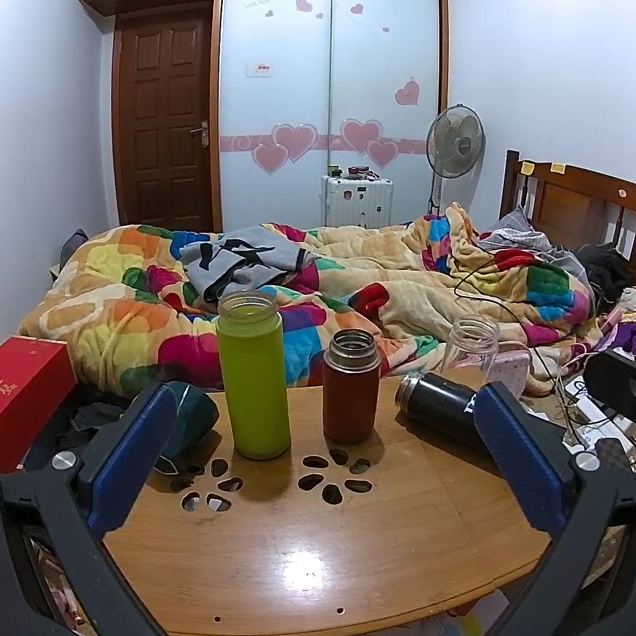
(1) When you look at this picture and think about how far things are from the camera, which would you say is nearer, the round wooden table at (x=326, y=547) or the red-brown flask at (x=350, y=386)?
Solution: The round wooden table is closer.
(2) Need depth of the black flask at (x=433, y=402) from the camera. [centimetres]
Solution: That's 37.8 cm.
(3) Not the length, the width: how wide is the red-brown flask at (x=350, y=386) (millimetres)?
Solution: Close to 58 mm.
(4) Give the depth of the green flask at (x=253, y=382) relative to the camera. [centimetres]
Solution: I'd estimate 31.6 cm.
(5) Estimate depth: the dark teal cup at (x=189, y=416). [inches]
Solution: Looks like 13.2 in.
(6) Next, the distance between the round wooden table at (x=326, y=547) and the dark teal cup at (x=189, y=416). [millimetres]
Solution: Somewhere around 190 mm.
